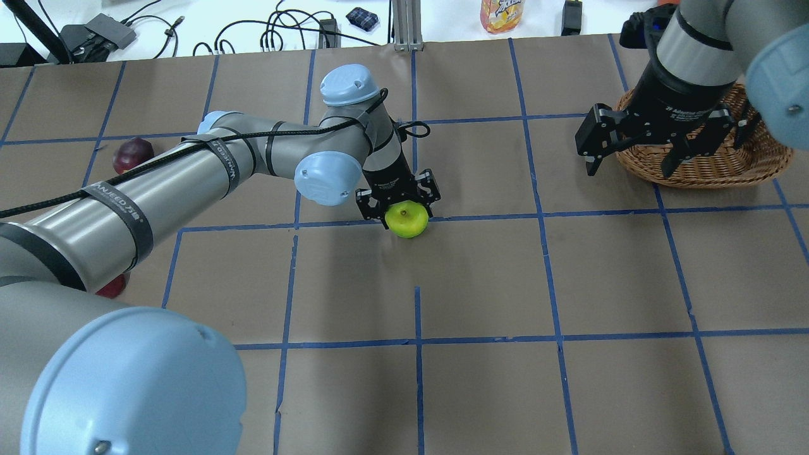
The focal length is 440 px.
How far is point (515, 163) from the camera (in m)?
0.93
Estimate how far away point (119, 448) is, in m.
0.20
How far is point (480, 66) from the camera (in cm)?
104.0
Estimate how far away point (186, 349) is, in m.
0.24
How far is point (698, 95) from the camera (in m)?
0.40
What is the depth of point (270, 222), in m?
0.90
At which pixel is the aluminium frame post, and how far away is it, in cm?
(407, 23), 99.5 cm
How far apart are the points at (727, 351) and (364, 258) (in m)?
0.65
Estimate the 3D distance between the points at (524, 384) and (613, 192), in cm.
42.2
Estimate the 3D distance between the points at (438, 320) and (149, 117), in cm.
82.0
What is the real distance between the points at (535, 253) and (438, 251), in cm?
18.4
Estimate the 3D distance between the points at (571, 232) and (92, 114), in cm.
111.6
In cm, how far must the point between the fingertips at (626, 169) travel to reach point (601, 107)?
12.0
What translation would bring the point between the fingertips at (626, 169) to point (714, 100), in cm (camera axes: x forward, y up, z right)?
-15.6, 4.2, 0.2
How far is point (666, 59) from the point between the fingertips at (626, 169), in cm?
18.7
